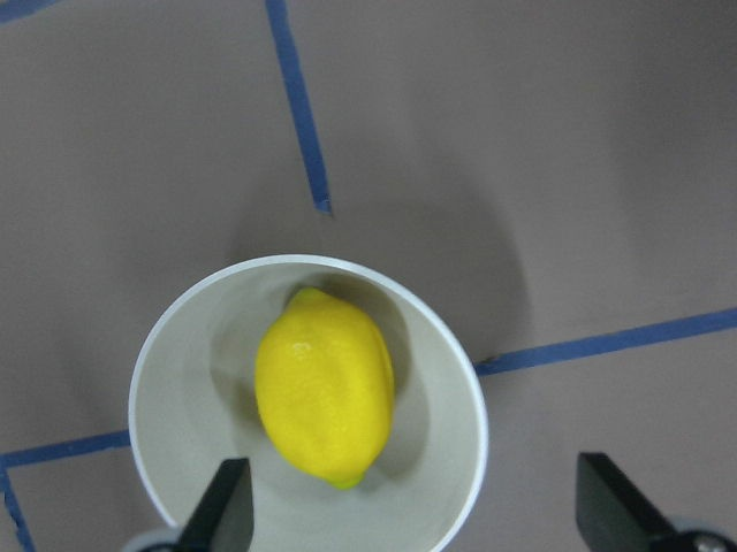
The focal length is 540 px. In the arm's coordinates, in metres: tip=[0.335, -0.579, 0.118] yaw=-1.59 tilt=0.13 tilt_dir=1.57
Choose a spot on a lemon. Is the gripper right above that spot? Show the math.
Lemon: pixel (324, 362)
Going straight down, the gripper lands at: (423, 365)
Offset right in the image ~ -0.042 m
Offset up in the image ~ 0.011 m
Image right, in the arm's axes = (cos(yaw), sin(yaw)) = (cos(-1.59), sin(-1.59)) = (-0.019, -1.000)
Image up, in the arm's axes = (-sin(yaw), cos(yaw)) = (1.000, -0.019)
Move = offset right * image right + offset up * image up = -0.042 * (-0.019, -1.000) + 0.011 * (1.000, -0.019) = (0.012, 0.042) m
Goal = tip + move = (0.335, -0.579) + (0.012, 0.042) = (0.347, -0.537) m
Length of the move = sqrt(0.012**2 + 0.042**2) = 0.044 m
Lined up (within 0.02 m)? 0.044 >= 0.02, so no
